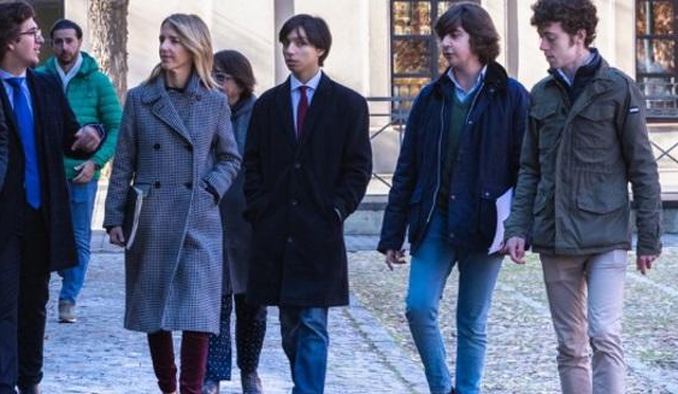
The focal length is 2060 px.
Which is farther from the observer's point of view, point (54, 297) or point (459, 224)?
point (54, 297)

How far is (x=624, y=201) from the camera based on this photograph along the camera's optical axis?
777 cm

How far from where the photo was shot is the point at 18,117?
29.1ft

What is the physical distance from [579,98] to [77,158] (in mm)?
2563

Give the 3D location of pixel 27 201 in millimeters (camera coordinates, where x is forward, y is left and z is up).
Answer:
(8822, 1344, -21)

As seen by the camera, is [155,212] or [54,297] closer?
[155,212]

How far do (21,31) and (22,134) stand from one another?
445 mm

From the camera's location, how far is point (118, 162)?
8706 millimetres

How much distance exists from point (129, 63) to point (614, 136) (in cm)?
2164

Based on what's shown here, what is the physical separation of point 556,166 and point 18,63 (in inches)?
97.9

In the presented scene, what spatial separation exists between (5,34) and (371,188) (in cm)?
1572

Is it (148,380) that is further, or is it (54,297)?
(54,297)

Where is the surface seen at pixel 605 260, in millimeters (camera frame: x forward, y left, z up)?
(7763, -994, -238)

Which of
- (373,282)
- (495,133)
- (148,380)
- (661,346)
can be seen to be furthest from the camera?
(373,282)

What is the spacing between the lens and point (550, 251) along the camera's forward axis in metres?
7.80

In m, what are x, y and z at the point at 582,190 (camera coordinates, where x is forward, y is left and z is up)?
(7.77, -0.91, 0.02)

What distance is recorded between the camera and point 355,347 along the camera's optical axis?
38.9 feet

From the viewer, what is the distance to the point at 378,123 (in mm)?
27154

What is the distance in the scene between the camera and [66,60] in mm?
12258

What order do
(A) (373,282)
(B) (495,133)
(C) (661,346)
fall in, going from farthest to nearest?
(A) (373,282)
(C) (661,346)
(B) (495,133)

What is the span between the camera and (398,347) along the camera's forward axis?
468 inches

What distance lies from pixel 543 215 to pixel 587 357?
580 millimetres

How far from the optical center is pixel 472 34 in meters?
8.55
